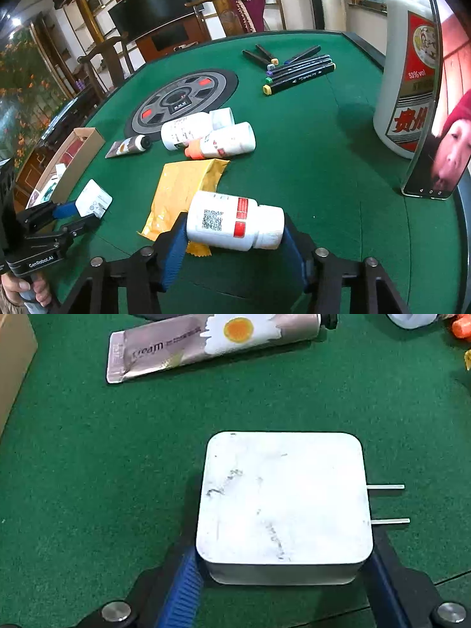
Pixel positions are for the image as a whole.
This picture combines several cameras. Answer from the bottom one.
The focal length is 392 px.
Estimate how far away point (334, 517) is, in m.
0.11
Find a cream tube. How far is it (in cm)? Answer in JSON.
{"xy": [217, 334], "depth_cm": 17.3}
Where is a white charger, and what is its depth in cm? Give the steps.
Position in the image: (285, 502)
Edges: (199, 507), (370, 509)
Size in pixels = sqrt((370 - 199)**2 + (509 - 507)**2) = 171 px
Real size ~ 5.0 cm
Distance = focal length * real size / size in pixels = 392 * 5.0 / 171 = 11.5 cm
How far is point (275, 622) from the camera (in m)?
0.12
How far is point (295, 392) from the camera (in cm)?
17.2
